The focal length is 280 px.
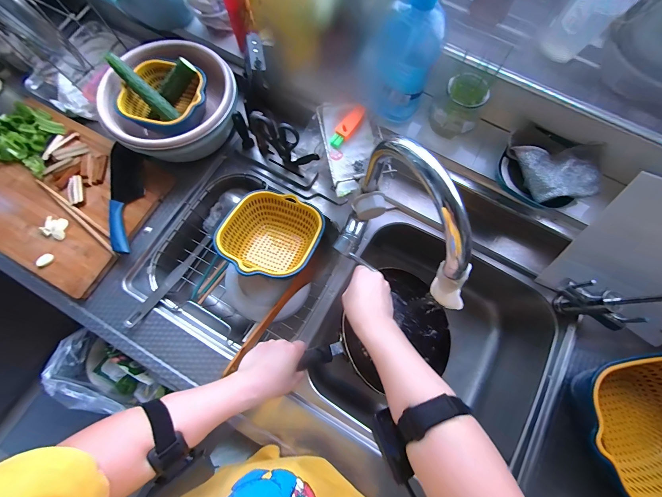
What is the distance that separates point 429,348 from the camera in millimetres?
641

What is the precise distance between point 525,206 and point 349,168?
0.35 m

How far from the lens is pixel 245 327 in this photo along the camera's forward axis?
1.924ft

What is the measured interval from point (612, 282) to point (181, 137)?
79.6 centimetres

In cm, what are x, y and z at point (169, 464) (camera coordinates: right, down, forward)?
(-17.9, 24.0, 31.3)

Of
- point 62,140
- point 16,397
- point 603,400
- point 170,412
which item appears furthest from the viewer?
point 16,397

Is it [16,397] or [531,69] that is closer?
[531,69]

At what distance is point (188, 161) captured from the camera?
1.980 feet

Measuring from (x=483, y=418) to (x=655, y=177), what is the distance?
1.779 ft

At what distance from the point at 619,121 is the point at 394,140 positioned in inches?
18.55

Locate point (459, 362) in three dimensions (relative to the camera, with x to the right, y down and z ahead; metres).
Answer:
(0.325, 0.288, 0.712)

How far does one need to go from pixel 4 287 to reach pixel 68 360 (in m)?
0.80

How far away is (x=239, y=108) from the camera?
0.62 meters

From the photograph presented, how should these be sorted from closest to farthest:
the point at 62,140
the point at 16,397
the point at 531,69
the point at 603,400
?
the point at 603,400
the point at 62,140
the point at 531,69
the point at 16,397

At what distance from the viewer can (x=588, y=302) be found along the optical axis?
0.49 m

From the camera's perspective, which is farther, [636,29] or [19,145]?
[19,145]

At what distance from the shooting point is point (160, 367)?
0.51 meters

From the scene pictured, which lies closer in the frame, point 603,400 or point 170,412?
point 170,412

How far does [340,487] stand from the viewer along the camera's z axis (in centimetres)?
39.5

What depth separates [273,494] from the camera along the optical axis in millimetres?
313

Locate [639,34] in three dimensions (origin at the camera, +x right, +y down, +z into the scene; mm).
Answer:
(580, -402, 531)

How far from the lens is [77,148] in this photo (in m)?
0.58

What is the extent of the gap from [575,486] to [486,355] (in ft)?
0.83
